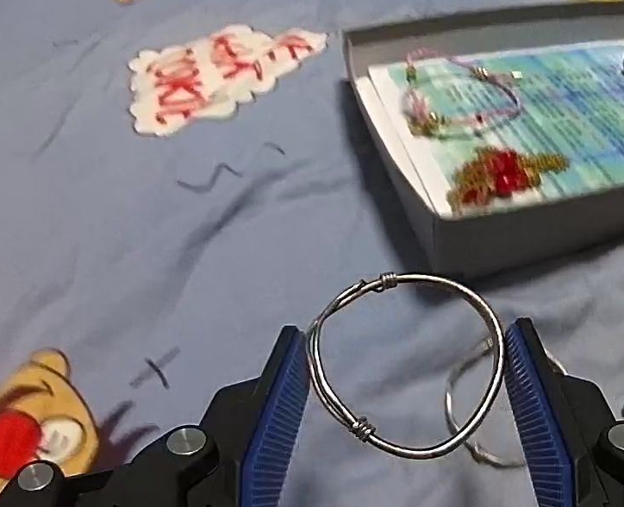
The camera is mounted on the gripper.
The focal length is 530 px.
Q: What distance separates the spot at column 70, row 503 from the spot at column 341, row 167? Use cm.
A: 21.9 cm
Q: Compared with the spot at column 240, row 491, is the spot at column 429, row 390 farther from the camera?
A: Yes
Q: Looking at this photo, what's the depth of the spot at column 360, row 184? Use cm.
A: 25.8 cm
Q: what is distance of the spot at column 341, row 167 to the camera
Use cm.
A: 26.8 cm
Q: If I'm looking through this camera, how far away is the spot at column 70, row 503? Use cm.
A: 7.3 cm
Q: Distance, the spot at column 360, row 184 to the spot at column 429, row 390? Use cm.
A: 11.6 cm
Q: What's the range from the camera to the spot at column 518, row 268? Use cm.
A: 20.3 cm
